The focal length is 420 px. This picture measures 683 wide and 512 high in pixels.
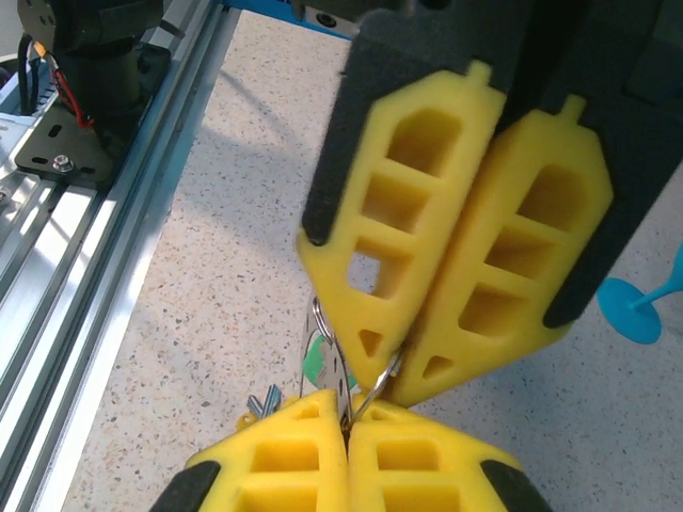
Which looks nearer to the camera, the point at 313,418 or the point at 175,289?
the point at 313,418

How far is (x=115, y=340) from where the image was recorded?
280 mm

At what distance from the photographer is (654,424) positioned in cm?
36.2

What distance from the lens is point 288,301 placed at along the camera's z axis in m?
0.329

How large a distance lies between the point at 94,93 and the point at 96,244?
0.127 m

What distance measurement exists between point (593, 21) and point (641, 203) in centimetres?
3.0

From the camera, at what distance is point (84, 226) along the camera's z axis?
31.8cm

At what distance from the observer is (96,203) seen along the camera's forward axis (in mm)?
332

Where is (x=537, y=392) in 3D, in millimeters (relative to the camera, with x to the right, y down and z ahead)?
(162, 110, 347)

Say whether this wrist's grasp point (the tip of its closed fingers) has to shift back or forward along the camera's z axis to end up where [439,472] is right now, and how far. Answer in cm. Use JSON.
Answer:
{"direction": "back", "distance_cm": 3.2}

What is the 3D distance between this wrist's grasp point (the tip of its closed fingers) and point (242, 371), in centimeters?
21.4

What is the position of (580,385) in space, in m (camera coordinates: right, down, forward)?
(0.207, 0.110, 0.362)

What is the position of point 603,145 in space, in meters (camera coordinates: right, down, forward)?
(0.042, -0.019, 0.067)

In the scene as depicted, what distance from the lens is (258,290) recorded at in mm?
327

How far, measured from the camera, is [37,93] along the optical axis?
37.1cm

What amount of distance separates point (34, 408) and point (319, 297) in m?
0.261

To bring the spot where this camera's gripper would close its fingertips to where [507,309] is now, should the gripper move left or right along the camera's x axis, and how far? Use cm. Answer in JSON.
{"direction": "right", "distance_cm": 3.0}

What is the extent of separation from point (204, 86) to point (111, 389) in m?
0.326

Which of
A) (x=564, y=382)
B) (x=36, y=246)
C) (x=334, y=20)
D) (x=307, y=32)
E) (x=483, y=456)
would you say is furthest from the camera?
(x=307, y=32)

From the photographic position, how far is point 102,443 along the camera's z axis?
0.802ft

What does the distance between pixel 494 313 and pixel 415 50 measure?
5.0 centimetres

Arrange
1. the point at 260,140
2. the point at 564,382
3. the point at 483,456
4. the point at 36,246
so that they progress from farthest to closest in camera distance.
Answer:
1. the point at 260,140
2. the point at 564,382
3. the point at 36,246
4. the point at 483,456

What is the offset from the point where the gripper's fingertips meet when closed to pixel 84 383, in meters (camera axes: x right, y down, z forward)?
(-0.164, 0.043, 0.168)

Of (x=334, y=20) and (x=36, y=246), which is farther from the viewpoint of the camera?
(x=36, y=246)

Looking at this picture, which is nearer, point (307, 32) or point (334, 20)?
point (334, 20)

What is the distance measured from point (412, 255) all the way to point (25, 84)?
16.76 inches

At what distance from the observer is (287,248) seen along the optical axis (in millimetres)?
357
